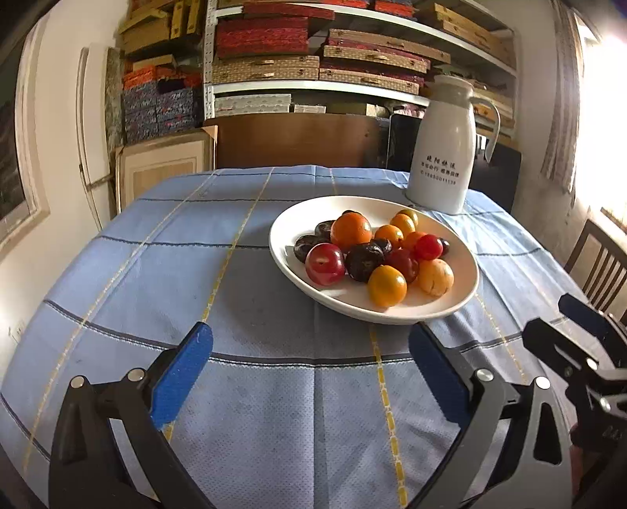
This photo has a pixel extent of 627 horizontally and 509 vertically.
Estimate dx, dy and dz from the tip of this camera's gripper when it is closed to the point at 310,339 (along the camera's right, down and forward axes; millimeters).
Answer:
(1, 37, 72)

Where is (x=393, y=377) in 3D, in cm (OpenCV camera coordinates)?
(6.8, 9.7, 17.1)

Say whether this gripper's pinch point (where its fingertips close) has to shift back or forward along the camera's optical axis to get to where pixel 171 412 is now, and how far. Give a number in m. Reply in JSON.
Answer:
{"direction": "back", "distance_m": 0.067}

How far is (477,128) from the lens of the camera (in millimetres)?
1053

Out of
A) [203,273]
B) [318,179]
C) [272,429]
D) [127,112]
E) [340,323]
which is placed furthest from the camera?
[127,112]

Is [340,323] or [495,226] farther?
[495,226]

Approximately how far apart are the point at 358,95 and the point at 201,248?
1.235 m

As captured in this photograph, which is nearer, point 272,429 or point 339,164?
point 272,429

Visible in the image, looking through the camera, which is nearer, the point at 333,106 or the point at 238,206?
the point at 238,206

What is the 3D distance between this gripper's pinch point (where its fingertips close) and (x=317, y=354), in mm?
75

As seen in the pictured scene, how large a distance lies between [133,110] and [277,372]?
161.7 centimetres

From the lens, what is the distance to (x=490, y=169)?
49.47 inches

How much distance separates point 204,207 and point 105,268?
8.70 inches

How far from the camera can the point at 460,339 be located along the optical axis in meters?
0.197

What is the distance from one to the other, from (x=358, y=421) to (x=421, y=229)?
295 mm

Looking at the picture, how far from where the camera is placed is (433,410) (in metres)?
0.141

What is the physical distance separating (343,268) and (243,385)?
139 millimetres

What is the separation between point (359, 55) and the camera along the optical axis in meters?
0.853

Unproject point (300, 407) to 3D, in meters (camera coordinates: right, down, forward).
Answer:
(-0.007, 0.108, 0.150)

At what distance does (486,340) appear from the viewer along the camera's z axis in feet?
0.632

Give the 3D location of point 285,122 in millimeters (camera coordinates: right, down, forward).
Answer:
(-123, -674, 1065)

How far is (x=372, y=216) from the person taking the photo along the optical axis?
0.378m

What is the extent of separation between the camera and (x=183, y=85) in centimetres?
102.4

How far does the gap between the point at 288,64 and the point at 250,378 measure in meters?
1.250

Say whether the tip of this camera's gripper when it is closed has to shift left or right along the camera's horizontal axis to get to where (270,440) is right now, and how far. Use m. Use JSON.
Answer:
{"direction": "left", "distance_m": 0.026}

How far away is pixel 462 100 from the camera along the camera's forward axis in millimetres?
332

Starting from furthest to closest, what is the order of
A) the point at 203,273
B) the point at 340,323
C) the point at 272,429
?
the point at 203,273
the point at 340,323
the point at 272,429
